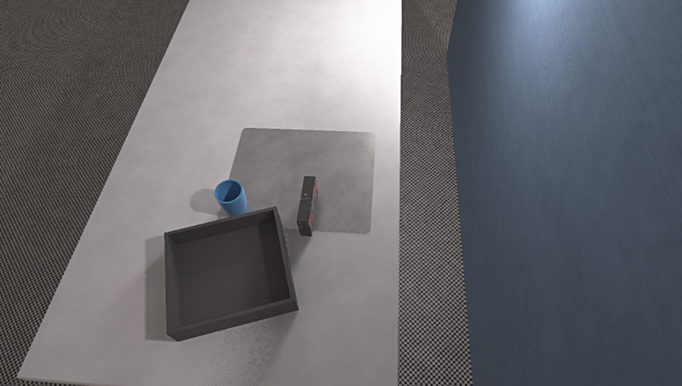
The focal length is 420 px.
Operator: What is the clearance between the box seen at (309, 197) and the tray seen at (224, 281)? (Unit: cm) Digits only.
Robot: 3.3
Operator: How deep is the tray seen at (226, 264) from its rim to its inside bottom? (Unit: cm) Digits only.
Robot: 4.5
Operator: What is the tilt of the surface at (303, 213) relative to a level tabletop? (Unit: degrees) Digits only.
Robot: 0
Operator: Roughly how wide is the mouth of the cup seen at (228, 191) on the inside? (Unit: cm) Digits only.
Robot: 5.2
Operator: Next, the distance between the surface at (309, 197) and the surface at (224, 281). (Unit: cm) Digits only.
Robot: 22.8
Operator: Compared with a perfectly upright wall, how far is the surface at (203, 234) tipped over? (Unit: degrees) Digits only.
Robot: 2
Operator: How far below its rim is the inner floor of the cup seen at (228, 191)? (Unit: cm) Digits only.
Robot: 6.3
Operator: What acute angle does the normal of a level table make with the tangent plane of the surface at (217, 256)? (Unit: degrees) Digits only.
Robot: 90
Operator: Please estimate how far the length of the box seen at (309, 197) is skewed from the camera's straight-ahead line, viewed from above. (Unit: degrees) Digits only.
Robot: 9
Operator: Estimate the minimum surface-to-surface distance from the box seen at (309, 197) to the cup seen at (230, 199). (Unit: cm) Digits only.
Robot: 11.8
